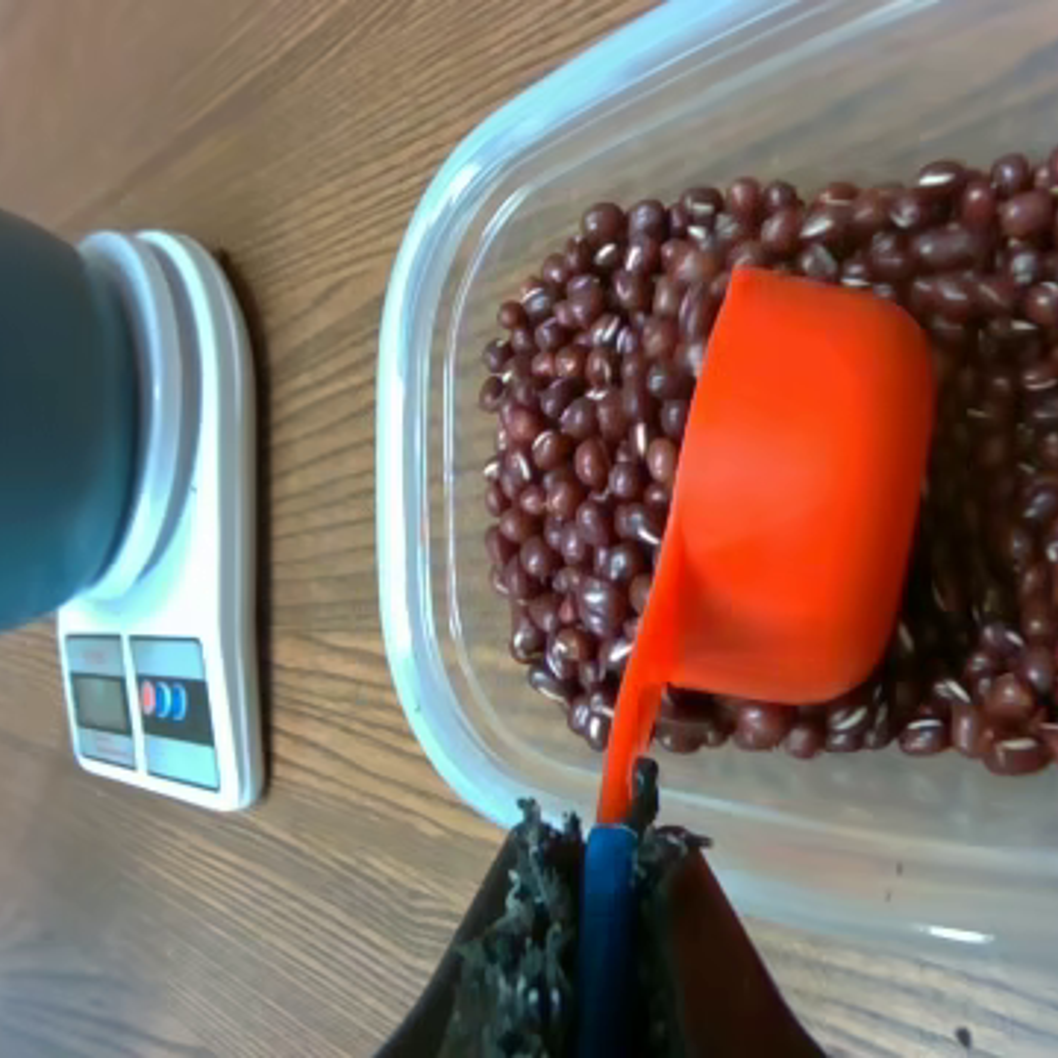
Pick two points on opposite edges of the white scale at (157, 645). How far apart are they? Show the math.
True size ≈ 21.2 cm
Edges: (149, 232), (162, 790)
Size in the image = sqrt((162 - 149)^2 + (790 - 232)^2) = 558 px
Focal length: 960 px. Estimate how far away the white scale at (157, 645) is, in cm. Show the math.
Depth = focal length * true size / size in the image = 960 * 21.2 / 558 = 36.5 cm
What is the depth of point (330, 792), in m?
0.312
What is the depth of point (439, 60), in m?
0.289
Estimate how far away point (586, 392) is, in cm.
16.2
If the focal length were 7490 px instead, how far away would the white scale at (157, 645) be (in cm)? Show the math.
Depth = focal length * true size / size in the image = 7490 * 21.2 / 558 = 284.6 cm
